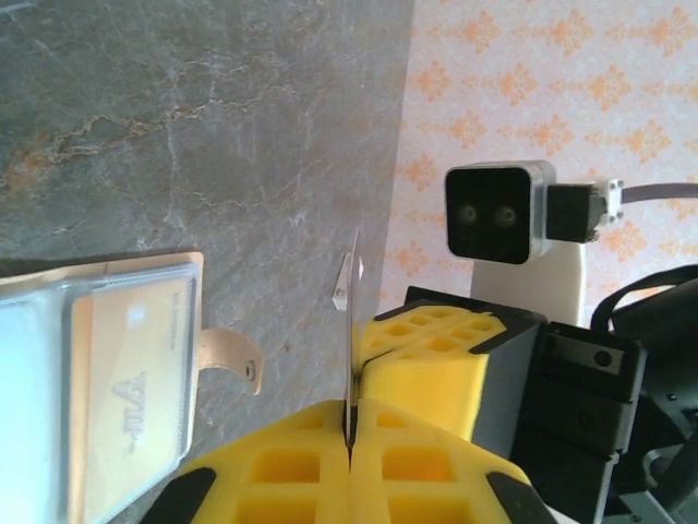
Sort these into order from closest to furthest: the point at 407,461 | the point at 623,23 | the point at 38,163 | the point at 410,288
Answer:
the point at 407,461
the point at 38,163
the point at 410,288
the point at 623,23

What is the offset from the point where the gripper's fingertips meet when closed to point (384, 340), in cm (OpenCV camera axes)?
(1.2, -0.9, 5.0)

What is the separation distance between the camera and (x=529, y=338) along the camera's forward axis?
0.505 ft

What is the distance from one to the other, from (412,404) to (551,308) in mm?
90

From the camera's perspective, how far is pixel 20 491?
127 millimetres

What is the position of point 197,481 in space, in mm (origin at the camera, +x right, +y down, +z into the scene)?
(-21, 31, 60)

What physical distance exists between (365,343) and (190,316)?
93 millimetres

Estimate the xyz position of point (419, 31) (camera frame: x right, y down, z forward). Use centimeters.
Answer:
(11.3, -34.7, 63.9)

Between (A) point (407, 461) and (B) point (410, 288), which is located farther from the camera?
(B) point (410, 288)

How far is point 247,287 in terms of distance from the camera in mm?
261

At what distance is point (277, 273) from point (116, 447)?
158mm

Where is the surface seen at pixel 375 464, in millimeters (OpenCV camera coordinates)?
(5, 31, 65)

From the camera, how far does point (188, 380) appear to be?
0.198 metres

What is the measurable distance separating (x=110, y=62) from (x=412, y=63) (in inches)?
22.97

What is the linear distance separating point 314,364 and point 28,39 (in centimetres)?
34.1

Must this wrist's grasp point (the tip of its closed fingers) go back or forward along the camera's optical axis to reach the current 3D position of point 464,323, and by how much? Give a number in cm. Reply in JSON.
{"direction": "forward", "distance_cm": 6.3}

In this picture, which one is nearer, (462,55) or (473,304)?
(473,304)

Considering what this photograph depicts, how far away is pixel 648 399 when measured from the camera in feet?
0.675

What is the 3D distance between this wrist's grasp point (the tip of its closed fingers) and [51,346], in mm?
98

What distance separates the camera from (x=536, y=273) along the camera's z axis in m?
0.183

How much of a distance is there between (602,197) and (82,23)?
0.194 metres

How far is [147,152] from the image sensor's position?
167 mm

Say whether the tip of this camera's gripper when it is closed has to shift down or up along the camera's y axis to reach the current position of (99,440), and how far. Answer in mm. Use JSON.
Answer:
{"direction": "down", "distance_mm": 29}

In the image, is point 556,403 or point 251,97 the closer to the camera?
point 556,403

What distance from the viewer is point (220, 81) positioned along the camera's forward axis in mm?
204

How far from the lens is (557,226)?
172 mm

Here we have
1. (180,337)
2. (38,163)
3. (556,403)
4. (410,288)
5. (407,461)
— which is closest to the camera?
(407,461)
